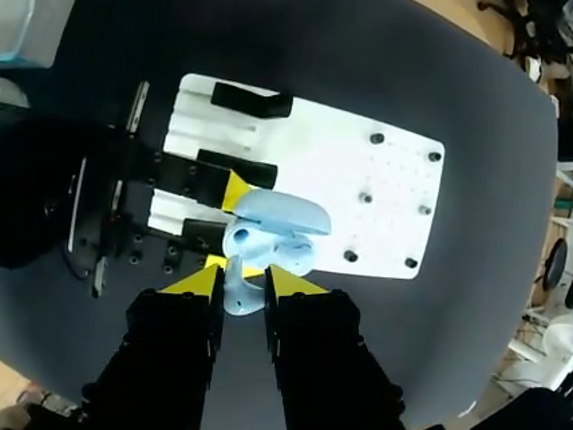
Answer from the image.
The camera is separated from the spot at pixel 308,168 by 264 mm.
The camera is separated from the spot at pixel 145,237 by 140 mm.
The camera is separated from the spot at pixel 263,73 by 247 mm.
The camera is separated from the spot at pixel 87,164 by 116 mm.
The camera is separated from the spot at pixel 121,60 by 217 mm.
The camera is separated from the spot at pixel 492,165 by 320 mm.
